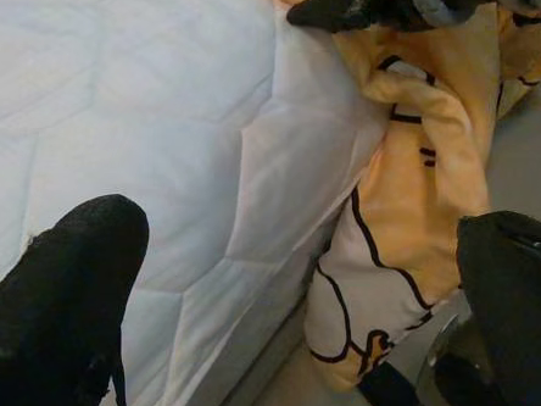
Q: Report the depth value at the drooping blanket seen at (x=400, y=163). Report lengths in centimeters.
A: 40.0 centimetres.
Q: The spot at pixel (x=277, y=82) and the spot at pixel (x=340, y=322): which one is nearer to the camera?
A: The spot at pixel (x=277, y=82).
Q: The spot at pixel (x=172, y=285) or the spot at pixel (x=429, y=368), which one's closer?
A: The spot at pixel (x=172, y=285).
